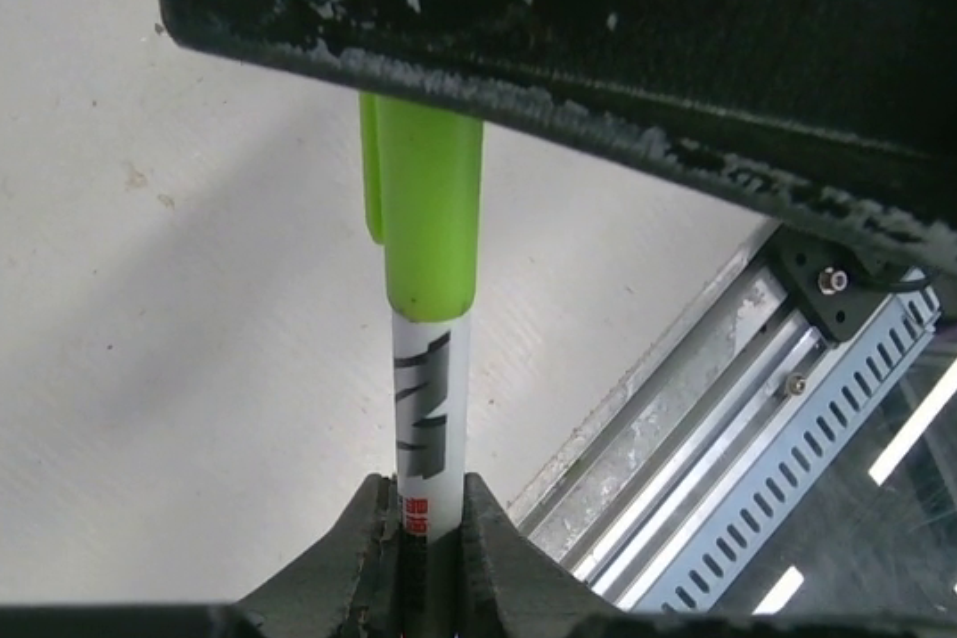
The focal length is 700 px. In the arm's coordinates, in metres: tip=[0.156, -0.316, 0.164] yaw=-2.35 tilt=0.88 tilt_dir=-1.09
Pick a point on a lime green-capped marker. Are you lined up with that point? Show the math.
Lime green-capped marker: pixel (421, 148)
Spot straight below the gripper: (318, 428)
Error right in the picture: about -0.023 m (measured in the arm's xy plane; from this camera angle, the point appears right of the landing spot)
Error up in the picture: about 0.050 m
Picture right, in the arm's axes = (cos(yaw), sin(yaw)) = (cos(-2.35), sin(-2.35)) = (-0.703, -0.711)
Picture up, in the arm's axes = (-sin(yaw), cos(yaw)) = (0.711, -0.703)
Move = error right * picture right + error up * picture up = -0.023 * (-0.703, -0.711) + 0.050 * (0.711, -0.703) = (0.052, -0.019) m
New position = tip + move = (0.156, -0.316) + (0.052, -0.019) = (0.208, -0.335) m
Length of the move = sqrt(0.052^2 + (-0.019)^2) = 0.055 m
Lined up (within 0.02 m)? 0.055 >= 0.02, so no
